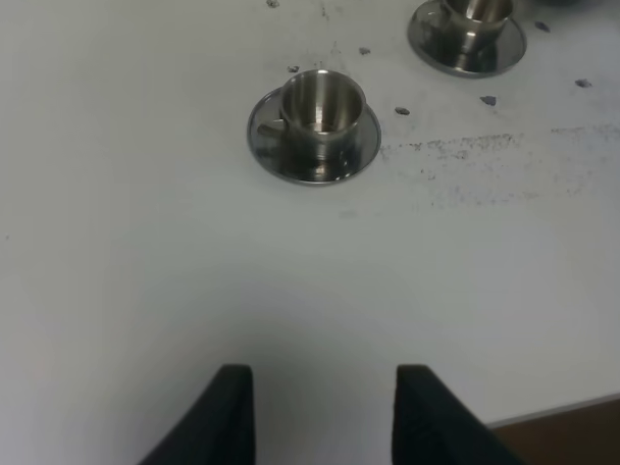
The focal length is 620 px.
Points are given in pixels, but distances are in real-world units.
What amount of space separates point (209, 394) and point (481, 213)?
350 millimetres

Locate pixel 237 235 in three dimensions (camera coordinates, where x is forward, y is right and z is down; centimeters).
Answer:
(40.3, -4.8, 0.2)

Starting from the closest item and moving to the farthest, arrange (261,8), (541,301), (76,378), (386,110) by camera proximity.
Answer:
(76,378) < (541,301) < (386,110) < (261,8)

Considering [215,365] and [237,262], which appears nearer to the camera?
[215,365]

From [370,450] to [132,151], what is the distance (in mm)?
254

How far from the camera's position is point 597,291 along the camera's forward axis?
1.302ft

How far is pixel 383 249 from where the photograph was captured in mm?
403

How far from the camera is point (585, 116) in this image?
0.479 metres

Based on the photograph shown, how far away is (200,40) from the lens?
1.637 ft

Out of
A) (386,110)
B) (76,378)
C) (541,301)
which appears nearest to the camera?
(76,378)

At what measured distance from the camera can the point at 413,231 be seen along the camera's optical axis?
412 millimetres

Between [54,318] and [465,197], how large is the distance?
0.905 ft

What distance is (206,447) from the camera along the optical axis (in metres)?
0.088

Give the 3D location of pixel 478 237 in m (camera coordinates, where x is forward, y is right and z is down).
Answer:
(0.413, 0.113, 0.003)

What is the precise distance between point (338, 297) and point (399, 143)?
0.136m

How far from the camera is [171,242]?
39.6 centimetres

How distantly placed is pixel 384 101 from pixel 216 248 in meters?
0.179

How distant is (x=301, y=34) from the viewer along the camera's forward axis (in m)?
0.510

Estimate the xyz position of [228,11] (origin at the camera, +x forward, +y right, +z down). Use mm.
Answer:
(520, -67, -184)

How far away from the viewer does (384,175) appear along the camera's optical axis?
436 mm

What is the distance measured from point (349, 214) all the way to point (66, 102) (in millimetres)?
222

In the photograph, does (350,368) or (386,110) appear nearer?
(350,368)
